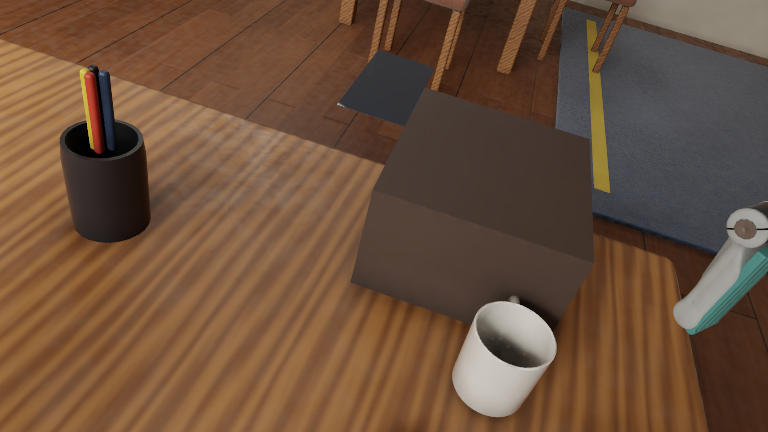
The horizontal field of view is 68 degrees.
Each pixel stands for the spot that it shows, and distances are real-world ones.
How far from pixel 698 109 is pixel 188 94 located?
2.857 metres

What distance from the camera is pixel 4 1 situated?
8.983 feet

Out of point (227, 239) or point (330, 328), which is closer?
point (330, 328)

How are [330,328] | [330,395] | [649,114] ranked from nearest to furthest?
[330,395], [330,328], [649,114]

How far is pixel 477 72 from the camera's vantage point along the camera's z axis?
126.83 inches

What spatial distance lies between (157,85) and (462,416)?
224.9cm

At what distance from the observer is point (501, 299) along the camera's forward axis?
675 mm

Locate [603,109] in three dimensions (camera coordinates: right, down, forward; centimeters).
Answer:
(119.3, -57.9, 312.4)

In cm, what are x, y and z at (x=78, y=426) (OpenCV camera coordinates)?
(-27.7, 19.1, 52.1)

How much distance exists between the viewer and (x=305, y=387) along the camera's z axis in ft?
1.965

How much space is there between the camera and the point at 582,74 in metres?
3.448

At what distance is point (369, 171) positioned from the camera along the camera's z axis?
0.918 metres

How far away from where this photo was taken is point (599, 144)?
2790 millimetres

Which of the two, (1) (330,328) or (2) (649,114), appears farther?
(2) (649,114)

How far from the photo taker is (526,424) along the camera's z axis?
619 mm

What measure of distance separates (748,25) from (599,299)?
472.9 centimetres

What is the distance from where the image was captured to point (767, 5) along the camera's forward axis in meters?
4.350

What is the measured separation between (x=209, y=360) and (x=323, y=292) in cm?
16.0

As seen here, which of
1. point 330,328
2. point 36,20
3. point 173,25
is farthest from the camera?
point 173,25

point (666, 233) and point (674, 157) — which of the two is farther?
point (674, 157)

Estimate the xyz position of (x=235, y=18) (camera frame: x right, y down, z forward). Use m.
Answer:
(-0.805, -1.071, 3.118)

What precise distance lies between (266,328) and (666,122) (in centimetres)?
309.6

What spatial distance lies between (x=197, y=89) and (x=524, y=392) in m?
2.244
